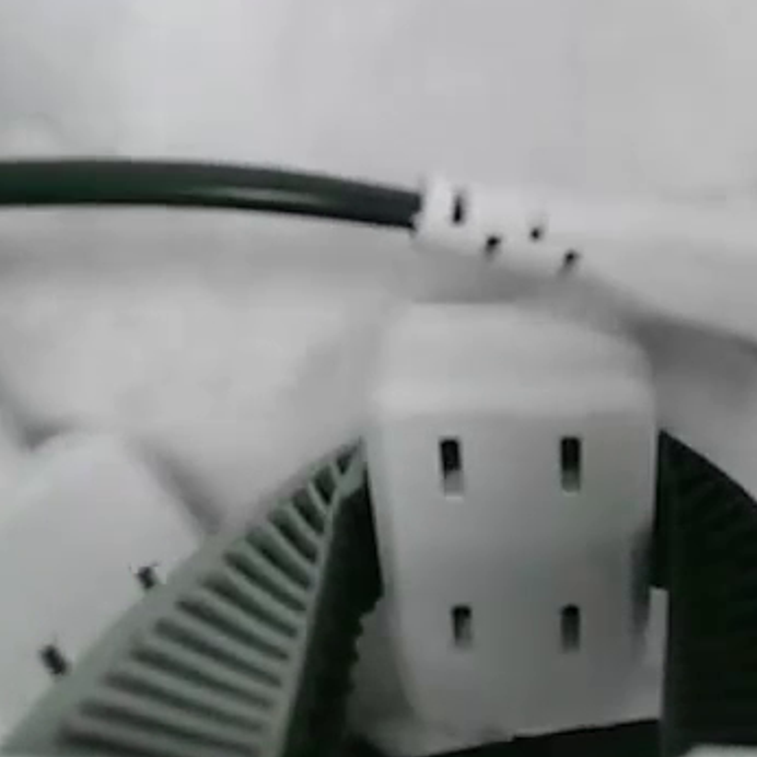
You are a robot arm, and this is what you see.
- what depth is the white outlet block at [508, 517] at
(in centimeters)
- 9.9 centimeters
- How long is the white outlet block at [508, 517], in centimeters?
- 4.8 centimeters
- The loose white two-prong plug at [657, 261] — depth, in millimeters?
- 98 millimeters
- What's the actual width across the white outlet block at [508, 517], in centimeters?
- 2.8 centimeters
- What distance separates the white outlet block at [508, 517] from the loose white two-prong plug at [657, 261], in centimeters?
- 3.0 centimeters
